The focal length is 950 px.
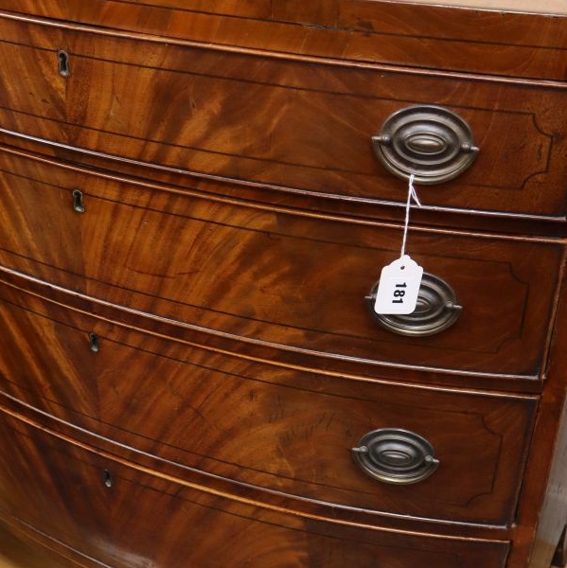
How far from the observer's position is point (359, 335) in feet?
3.32

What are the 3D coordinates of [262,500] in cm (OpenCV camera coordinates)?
(-3, 27, 117)

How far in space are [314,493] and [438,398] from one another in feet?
0.70

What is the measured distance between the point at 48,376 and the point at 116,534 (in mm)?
255

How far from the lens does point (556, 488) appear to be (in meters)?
1.23

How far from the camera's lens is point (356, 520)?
114 cm

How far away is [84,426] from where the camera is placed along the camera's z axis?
4.06 ft

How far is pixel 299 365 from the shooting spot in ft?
3.45

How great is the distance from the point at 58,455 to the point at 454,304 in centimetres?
62

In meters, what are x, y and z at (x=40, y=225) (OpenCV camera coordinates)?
(-0.29, -0.07, 1.11)

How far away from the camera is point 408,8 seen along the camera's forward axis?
84cm

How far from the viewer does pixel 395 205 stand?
3.04 feet

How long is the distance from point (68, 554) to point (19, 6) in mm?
808

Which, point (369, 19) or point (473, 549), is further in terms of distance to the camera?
point (473, 549)

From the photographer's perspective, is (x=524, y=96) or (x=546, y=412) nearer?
(x=524, y=96)

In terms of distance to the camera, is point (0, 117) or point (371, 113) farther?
point (0, 117)

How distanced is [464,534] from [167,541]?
1.31 feet

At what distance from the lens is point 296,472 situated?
1129 millimetres

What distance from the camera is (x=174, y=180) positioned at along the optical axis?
100 cm

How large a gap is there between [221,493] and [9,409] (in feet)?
1.11

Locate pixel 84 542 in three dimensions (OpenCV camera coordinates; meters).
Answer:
(-0.29, 0.38, 1.36)
